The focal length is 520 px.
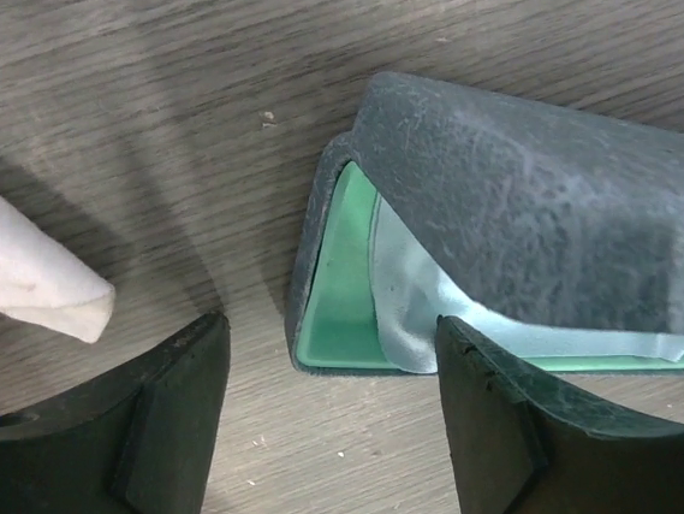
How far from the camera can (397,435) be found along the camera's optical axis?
0.647 ft

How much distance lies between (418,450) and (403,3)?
0.530 feet

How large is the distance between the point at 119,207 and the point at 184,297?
0.102 ft

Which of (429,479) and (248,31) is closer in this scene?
(248,31)

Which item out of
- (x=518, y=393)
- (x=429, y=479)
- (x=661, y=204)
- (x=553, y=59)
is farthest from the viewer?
(x=429, y=479)

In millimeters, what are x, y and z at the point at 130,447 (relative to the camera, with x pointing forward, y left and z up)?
(80, 33, -30)

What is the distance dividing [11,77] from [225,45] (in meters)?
0.044

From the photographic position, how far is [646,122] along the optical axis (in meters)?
0.148

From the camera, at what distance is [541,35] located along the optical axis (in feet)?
0.418

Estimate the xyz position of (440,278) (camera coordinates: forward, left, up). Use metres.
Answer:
(0.147, -0.028, -0.006)

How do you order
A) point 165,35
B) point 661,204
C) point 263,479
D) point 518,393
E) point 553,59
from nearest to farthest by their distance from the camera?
point 661,204
point 518,393
point 165,35
point 553,59
point 263,479

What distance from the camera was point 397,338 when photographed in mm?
150

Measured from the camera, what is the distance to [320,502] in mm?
209

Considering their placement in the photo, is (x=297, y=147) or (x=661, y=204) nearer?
(x=661, y=204)

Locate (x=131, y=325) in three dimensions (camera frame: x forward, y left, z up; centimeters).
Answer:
(14.3, 5.8, -1.9)

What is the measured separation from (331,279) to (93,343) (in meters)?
0.069

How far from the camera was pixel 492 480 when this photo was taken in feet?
0.315

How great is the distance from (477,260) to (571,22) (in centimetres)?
9.8

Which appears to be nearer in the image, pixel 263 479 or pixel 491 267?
pixel 491 267

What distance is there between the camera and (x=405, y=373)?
15.8 centimetres

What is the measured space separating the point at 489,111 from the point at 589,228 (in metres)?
0.033

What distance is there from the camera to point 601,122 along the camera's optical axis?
4.36 inches

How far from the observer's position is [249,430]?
0.580 feet
